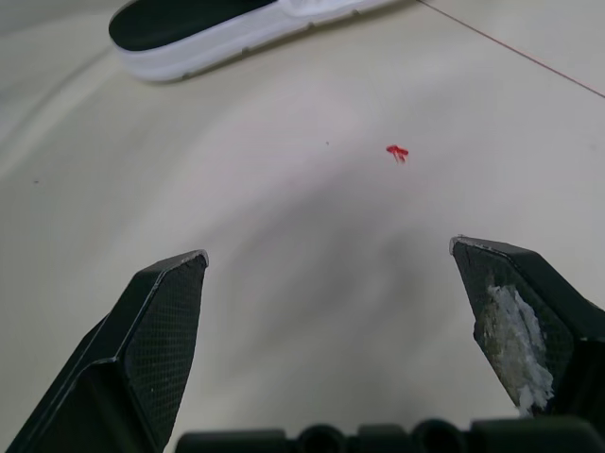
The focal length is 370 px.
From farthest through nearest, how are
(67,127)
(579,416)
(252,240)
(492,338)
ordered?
(67,127) > (252,240) > (492,338) > (579,416)

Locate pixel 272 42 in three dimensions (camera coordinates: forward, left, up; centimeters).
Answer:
(26.7, 2.4, 13.6)

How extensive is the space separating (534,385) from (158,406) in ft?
0.231

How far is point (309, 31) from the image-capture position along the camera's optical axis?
0.271 metres

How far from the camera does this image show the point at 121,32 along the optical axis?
0.245 metres

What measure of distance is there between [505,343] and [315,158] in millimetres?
158

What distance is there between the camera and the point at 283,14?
25.6 cm

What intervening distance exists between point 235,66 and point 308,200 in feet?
0.411

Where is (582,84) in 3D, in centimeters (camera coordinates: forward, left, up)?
(23.6, -18.0, 9.4)

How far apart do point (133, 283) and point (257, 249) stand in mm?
112

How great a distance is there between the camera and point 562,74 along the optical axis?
0.789 feet

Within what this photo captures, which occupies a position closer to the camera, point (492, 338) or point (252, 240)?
point (492, 338)

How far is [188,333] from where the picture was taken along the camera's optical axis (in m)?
0.088

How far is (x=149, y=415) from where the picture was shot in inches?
2.59

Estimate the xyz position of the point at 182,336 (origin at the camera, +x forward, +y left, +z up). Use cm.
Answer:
(8.4, 2.8, -2.5)

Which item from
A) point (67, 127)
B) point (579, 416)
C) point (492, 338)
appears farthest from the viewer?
point (67, 127)

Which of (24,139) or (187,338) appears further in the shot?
(24,139)

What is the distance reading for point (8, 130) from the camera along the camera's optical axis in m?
0.242

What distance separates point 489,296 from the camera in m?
0.082

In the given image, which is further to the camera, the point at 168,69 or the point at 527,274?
the point at 168,69

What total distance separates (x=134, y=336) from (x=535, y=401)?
0.240 ft

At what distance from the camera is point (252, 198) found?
0.669 feet

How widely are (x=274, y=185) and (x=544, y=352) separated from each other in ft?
0.531
